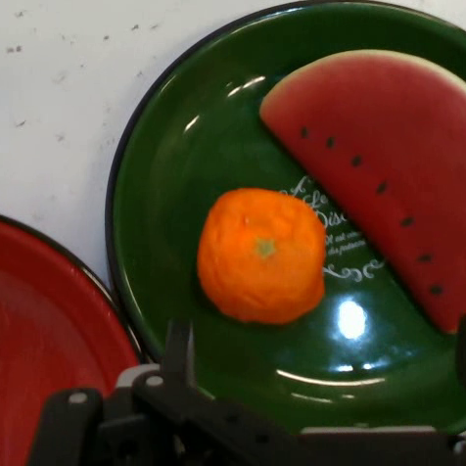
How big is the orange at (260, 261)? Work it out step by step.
True size ≈ 6.0 cm
Edges: (259, 321), (262, 189)
Apparent size = sqrt((262 - 259)^2 + (321 - 189)^2) = 132 px
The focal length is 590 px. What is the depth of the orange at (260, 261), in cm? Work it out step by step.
Distance = focal length * true size / apparent size = 590 * 6.0 / 132 = 26.8 cm
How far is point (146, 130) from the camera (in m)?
0.31
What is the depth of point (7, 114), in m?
0.34
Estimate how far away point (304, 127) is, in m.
0.30
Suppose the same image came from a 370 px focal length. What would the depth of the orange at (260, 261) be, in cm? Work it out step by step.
Distance = focal length * true size / apparent size = 370 * 6.0 / 132 = 16.8 cm
